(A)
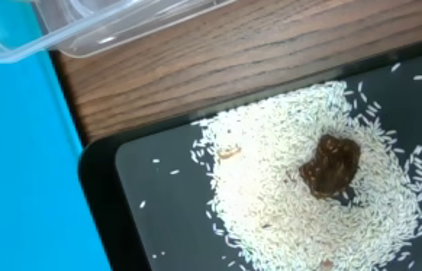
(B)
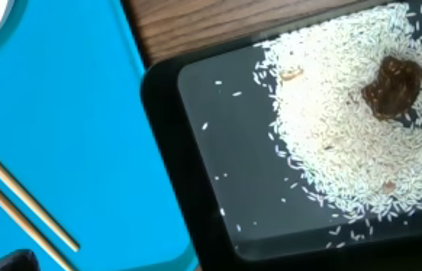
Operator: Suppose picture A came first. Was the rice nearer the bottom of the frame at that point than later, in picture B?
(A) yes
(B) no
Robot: A
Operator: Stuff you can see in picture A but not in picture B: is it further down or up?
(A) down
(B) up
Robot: B
